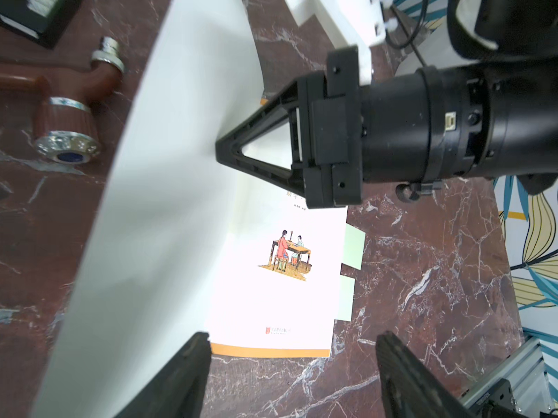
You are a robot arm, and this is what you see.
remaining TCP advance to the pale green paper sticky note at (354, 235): 8.7 inches
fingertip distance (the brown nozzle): 8.1 inches
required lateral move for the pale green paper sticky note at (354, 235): Right
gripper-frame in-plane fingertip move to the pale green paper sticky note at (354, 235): Right: 3.5 inches, then down: 3.8 inches
